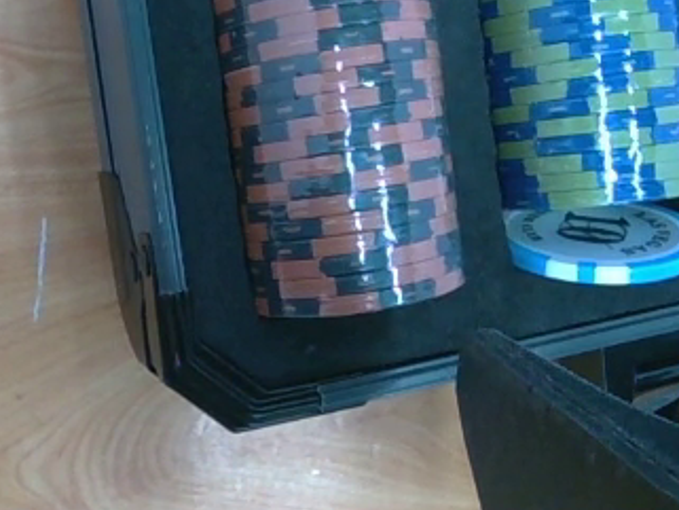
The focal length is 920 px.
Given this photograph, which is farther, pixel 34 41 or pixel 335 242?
pixel 34 41

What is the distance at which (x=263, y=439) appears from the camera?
8.56 inches

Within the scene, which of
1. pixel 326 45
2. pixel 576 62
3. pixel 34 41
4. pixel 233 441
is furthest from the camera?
pixel 233 441

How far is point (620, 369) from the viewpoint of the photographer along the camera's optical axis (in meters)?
0.196

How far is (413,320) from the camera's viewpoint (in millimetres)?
174

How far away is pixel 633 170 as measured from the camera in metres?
0.173

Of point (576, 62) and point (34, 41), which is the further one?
point (34, 41)

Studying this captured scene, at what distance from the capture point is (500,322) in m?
0.182

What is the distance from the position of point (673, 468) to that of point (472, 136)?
0.304 ft

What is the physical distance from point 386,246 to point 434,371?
0.105 ft

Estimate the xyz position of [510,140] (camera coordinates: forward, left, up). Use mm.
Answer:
(176, -31, 21)

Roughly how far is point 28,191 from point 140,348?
0.047 metres

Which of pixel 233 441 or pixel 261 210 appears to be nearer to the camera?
pixel 261 210

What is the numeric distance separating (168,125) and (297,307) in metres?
0.038

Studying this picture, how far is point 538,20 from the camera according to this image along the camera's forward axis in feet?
0.554

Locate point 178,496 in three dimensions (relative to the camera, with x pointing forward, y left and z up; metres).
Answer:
(0.210, 0.038, -0.056)

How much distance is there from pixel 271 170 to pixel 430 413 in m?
0.104

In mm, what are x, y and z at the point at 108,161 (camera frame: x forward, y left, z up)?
(180, 47, 19)

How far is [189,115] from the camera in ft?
0.505

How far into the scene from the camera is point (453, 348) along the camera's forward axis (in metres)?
0.178

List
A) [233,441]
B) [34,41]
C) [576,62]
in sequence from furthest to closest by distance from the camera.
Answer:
[233,441] → [34,41] → [576,62]

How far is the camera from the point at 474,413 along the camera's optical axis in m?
0.145
